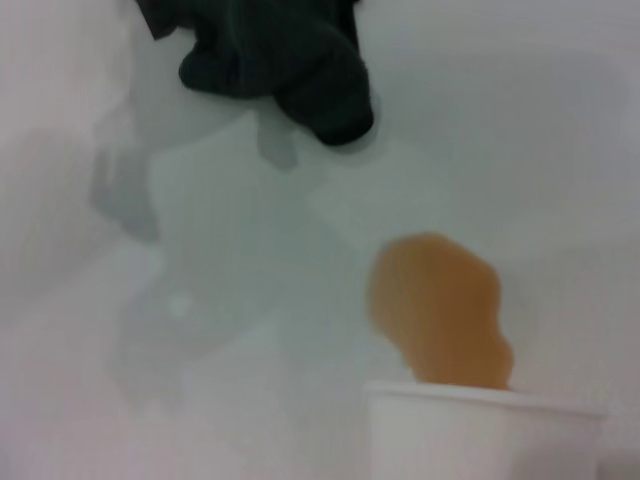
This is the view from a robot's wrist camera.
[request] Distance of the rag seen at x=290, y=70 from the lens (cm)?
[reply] 24.9 cm.
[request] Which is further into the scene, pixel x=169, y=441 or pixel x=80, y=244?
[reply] Pixel x=80, y=244.
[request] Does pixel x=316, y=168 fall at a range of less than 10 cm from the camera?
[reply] No.
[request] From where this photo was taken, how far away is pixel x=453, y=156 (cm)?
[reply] 26.7 cm.
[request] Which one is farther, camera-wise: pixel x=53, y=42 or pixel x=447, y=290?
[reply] Pixel x=53, y=42.
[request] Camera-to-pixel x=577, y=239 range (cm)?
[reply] 24.9 cm.
